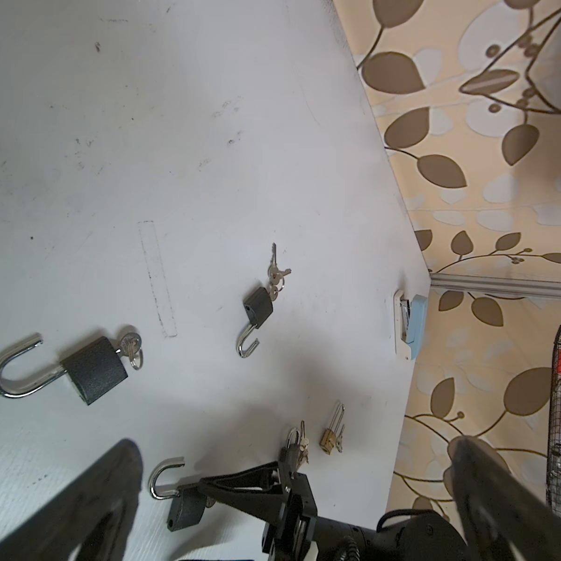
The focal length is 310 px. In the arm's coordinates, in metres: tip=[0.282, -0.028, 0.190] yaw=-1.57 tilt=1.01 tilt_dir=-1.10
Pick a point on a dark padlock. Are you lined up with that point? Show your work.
Dark padlock: pixel (94, 367)
Going straight down, the gripper lands at: (59, 356)
Error right in the image ≈ 0.016 m
Error up in the image ≈ -0.009 m
Image right, in the arm's axes = (cos(yaw), sin(yaw)) = (cos(-1.57), sin(-1.57)) = (0.001, -1.000)
Image up, in the arm's axes = (-sin(yaw), cos(yaw)) = (1.000, 0.001)
Move = error right * image right + error up * image up = 0.016 * (0.001, -1.000) + (-0.009) * (1.000, 0.001) = (-0.009, -0.016) m
New position = tip + move = (0.282, -0.028) + (-0.009, -0.016) = (0.273, -0.044) m
Length of the move = sqrt((-0.009)^2 + (-0.016)^2) = 0.018 m
Lined up (within 0.02 m)? 0.018 < 0.02, so yes
